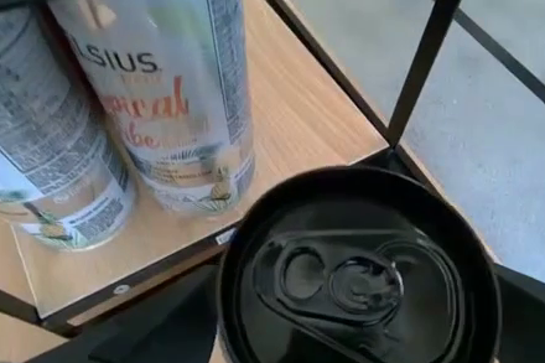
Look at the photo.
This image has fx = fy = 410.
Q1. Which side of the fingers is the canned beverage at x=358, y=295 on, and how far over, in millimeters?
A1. 2 mm right.

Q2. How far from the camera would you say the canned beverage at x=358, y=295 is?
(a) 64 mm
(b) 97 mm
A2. (b)

